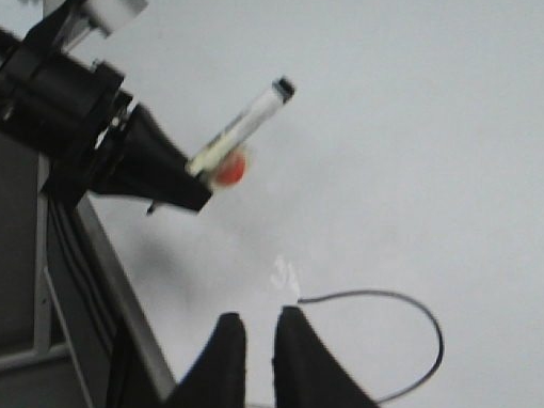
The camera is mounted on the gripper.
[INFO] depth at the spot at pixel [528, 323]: 35.1 cm
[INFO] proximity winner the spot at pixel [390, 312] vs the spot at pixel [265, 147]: The spot at pixel [390, 312]
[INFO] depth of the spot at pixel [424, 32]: 51.5 cm
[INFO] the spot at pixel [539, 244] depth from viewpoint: 37.1 cm
